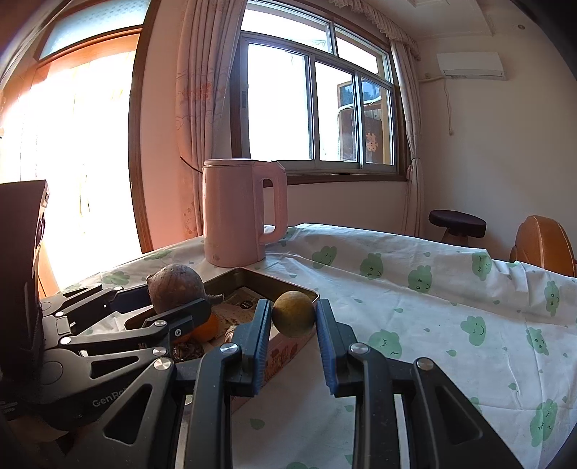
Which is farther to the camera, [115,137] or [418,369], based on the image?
[115,137]

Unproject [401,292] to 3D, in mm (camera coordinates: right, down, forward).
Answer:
(180, 70, 322)

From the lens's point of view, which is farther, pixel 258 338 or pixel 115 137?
pixel 115 137

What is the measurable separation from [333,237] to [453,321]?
280 mm

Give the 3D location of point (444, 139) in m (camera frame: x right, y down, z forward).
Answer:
(1.674, -1.183, 1.758)

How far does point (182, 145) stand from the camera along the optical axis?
855mm

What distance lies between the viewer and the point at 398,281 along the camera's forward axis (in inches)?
13.57

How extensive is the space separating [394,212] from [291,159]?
4.099 ft

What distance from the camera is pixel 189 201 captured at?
0.948m

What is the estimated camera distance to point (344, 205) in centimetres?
163.4

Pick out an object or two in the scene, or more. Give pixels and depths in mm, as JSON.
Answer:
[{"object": "small tan round fruit", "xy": [293, 314], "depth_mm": 115}, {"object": "tablecloth", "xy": [451, 325], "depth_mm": 232}]

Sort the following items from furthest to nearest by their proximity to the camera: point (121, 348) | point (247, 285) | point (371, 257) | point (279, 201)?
point (279, 201) > point (371, 257) > point (247, 285) > point (121, 348)

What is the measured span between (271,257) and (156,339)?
1.266ft

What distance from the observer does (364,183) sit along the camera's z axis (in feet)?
5.602

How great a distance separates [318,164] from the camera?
1477 millimetres

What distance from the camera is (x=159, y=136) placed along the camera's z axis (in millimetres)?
823

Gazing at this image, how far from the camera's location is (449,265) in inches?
12.03

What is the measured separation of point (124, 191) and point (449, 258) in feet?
4.149
